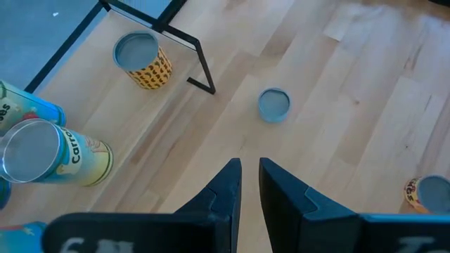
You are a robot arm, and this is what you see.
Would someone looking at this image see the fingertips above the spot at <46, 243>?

yes

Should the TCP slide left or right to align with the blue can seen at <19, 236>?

left

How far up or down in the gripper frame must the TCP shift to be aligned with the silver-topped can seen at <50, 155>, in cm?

down by 5.0 centimetres

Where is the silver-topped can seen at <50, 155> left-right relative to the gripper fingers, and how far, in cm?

left by 19.2 centimetres

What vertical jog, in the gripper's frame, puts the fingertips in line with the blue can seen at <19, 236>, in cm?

down by 15.4 centimetres

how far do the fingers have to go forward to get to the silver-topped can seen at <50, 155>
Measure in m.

0.112 metres

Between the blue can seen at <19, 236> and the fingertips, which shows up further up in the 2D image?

the fingertips

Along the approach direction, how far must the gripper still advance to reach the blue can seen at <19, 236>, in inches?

4.3 inches

